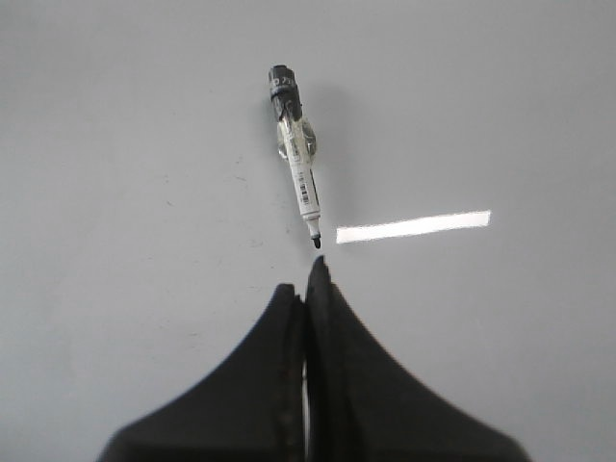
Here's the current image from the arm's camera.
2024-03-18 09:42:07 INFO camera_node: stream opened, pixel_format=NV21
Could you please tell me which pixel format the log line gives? NV21
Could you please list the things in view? A marker, a white strip, a pale surface and dark gripper fingers
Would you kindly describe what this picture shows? A black-and-white marker and a bright white strip are on a pale grey surface, with a dark, blurry gripper in the foreground.
How far off is the surface at (x=573, y=278) from whoever took this picture, in centimetres? 35.2 centimeters
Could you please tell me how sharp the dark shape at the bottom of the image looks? Blurry and out of focus
How much distance separates the camera from the marker at (x=296, y=154), in centimetres? 34.0 centimeters
